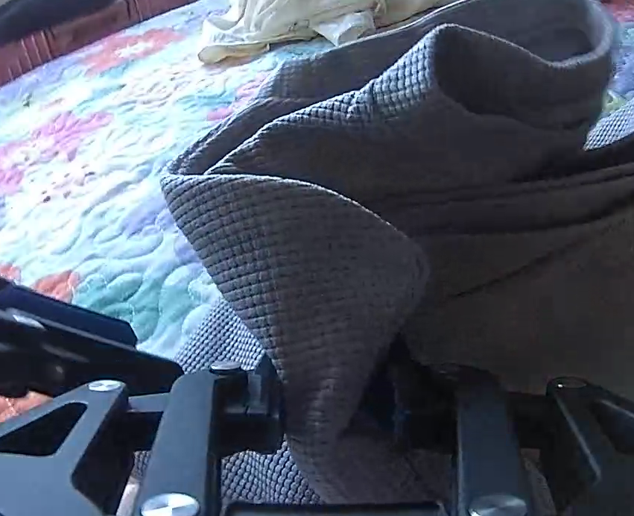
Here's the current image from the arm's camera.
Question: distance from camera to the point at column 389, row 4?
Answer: 59.6 cm

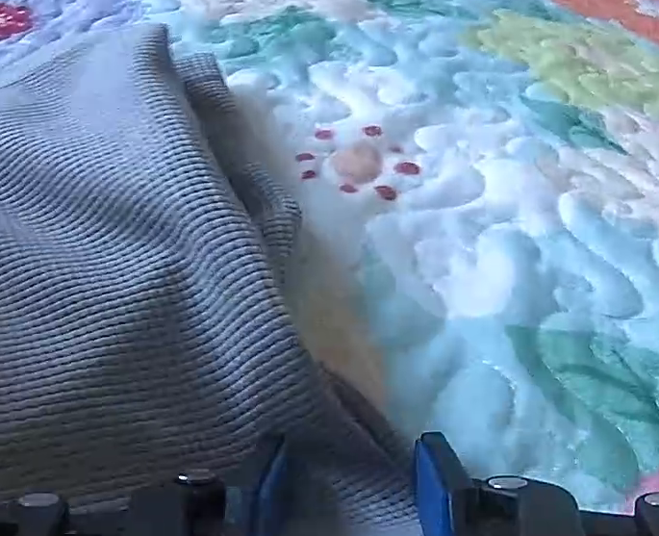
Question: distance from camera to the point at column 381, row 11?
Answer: 37.9 cm

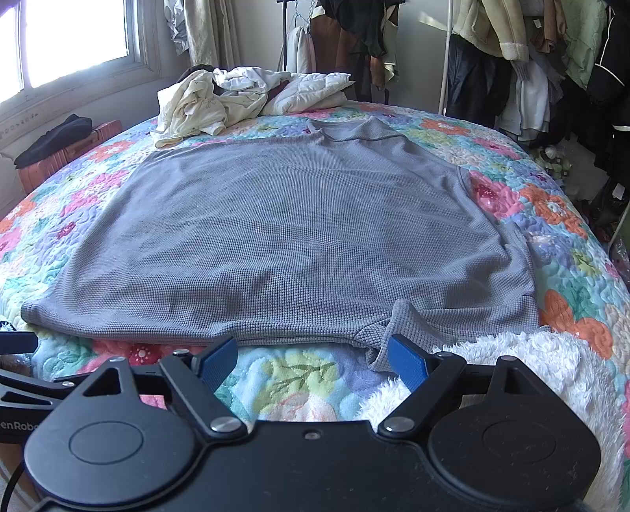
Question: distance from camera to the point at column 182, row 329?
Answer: 25.1 cm

